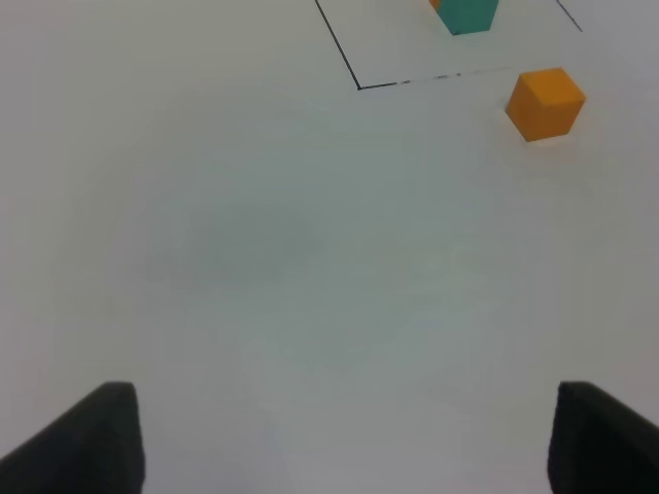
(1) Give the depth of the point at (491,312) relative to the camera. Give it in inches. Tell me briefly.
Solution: Relative to the camera, the point at (491,312) sits at a depth of 15.4in.
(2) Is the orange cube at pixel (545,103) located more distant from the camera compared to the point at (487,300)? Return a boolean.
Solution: True
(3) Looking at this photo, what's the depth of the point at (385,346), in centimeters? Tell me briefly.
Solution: Relative to the camera, the point at (385,346) sits at a depth of 36.9cm.
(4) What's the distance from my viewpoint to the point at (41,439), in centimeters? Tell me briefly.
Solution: In this image, the depth of the point at (41,439) is roughly 9.6cm.
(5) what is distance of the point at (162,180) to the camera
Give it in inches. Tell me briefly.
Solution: Looking through the camera, the point at (162,180) is about 17.4in away.
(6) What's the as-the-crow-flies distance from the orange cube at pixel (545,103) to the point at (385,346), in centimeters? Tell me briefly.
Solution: The orange cube at pixel (545,103) and the point at (385,346) sit about 23.4cm from each other.
